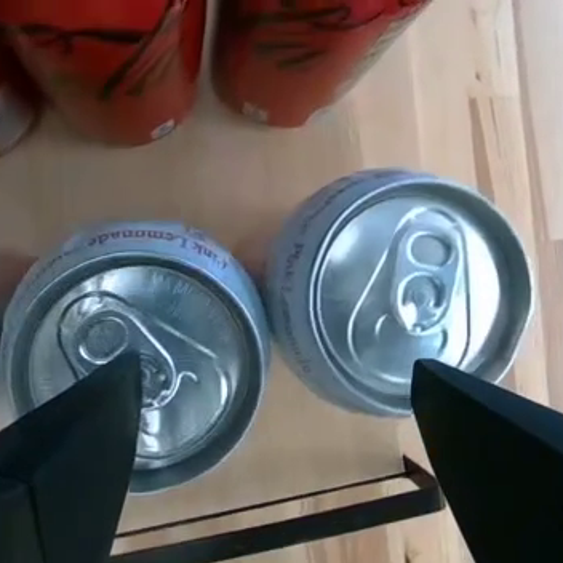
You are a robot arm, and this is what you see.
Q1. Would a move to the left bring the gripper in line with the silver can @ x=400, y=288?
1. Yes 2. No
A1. 2

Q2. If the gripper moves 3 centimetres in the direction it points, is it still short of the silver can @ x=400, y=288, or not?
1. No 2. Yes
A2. 1

